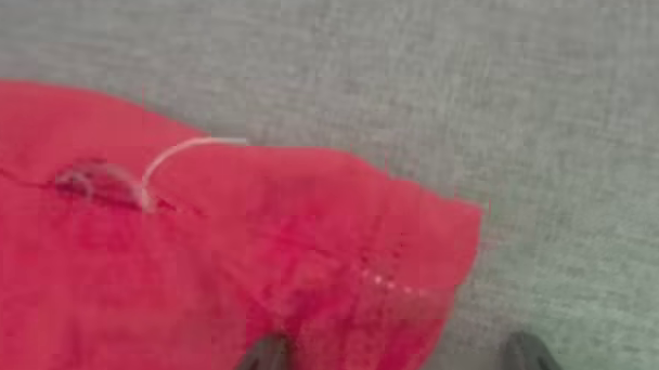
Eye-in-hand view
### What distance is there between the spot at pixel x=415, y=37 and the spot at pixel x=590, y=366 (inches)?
3.2 inches.

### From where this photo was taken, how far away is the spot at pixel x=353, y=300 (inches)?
3.8 inches.

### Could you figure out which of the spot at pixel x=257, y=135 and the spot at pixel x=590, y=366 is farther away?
The spot at pixel x=257, y=135.

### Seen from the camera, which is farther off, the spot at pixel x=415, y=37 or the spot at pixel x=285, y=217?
The spot at pixel x=415, y=37.

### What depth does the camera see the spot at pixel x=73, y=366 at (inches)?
4.1 inches.

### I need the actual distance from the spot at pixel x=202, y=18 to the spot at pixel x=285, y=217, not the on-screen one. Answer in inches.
2.4 inches.

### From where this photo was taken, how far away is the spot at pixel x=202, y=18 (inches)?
5.4 inches.

